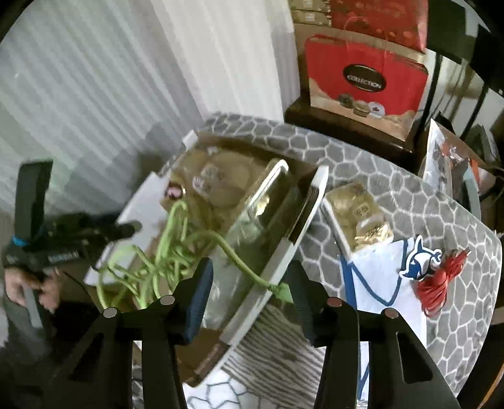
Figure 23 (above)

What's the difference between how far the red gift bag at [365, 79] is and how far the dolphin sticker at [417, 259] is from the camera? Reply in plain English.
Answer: By about 21.3 centimetres.
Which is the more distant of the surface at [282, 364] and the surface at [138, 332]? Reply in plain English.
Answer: Probably the surface at [282, 364].
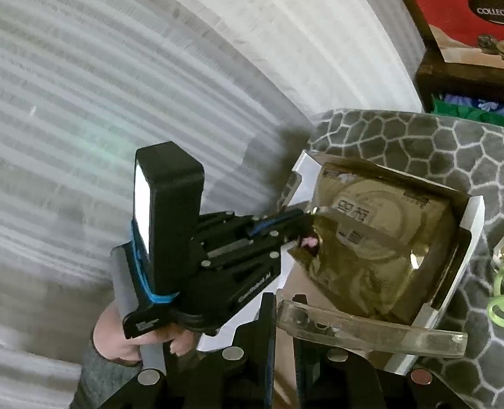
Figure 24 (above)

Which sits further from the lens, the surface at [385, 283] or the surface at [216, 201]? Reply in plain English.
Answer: My answer is the surface at [216, 201].
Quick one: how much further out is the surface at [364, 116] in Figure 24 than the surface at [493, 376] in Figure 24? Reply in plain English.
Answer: 19.9 centimetres.
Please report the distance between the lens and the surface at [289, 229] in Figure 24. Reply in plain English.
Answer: It's roughly 22.9 centimetres from the lens.
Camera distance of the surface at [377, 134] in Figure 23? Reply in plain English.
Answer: 47.9 centimetres from the camera.
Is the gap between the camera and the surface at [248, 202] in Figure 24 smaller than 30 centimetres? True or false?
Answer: false
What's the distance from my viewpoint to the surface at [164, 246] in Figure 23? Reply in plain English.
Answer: 19.2 centimetres.
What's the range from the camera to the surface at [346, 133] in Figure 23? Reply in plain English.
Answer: The depth is 53.4 centimetres.
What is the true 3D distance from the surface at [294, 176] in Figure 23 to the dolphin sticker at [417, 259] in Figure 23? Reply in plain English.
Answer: About 17.1 centimetres, straight-line.
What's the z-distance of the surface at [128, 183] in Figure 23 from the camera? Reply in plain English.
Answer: Looks like 48.5 centimetres.
